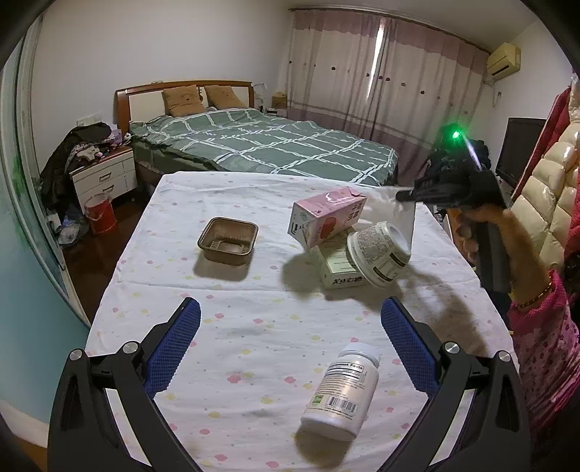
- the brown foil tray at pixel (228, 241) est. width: 7.7 centimetres
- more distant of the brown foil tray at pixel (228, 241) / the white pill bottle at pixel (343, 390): The brown foil tray
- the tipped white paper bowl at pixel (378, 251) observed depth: 25.7 centimetres
